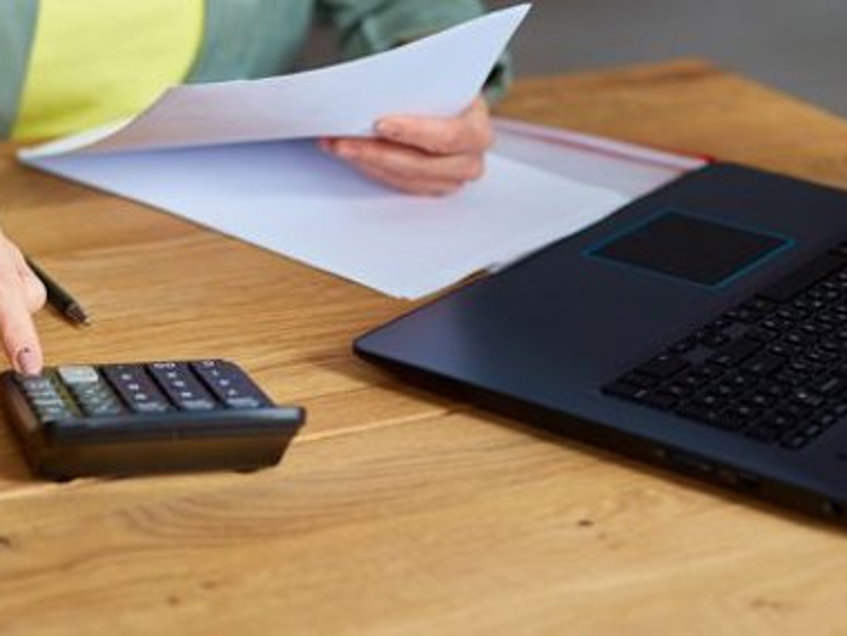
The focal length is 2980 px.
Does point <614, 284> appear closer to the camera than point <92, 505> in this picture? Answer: No
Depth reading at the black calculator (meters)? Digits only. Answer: 1.17
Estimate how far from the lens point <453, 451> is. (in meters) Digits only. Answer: 1.22
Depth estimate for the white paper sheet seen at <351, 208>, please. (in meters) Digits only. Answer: 1.52
